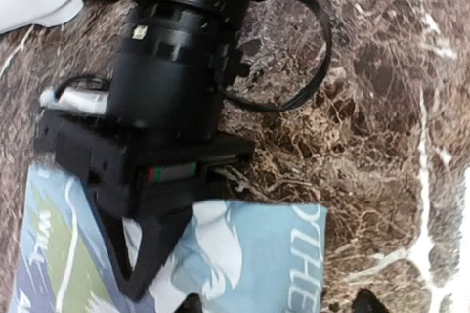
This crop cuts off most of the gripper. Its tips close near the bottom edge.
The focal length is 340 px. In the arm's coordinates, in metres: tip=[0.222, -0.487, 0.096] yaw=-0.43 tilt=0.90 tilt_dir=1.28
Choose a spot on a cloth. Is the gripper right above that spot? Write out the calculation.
Cloth: at (251, 259)
Where the gripper would land: (299, 300)
Error right in the picture ≈ -0.020 m
Error up in the picture ≈ 0.018 m
Picture right, in the arm's axes = (cos(yaw), sin(yaw)) = (cos(-0.43), sin(-0.43)) = (0.909, -0.417)
Picture up, in the arm's axes = (-sin(yaw), cos(yaw)) = (0.417, 0.909)
Move = error right × picture right + error up × picture up = -0.020 × (0.909, -0.417) + 0.018 × (0.417, 0.909) = (-0.011, 0.025) m
New position = tip + move = (0.222, -0.487) + (-0.011, 0.025) = (0.211, -0.462) m
Distance to move = √((-0.011)² + 0.025²) = 0.027 m
Lined up (within 0.02 m)? 0.027 ≥ 0.02, so no
